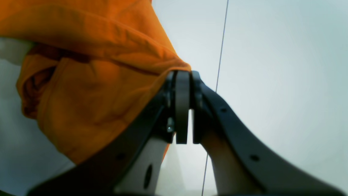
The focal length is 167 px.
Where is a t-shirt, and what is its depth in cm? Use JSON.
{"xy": [83, 79], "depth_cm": 18.1}
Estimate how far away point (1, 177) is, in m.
0.193
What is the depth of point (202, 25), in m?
0.240
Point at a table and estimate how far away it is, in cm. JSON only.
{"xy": [295, 79], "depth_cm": 26.2}
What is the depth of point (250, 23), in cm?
25.4
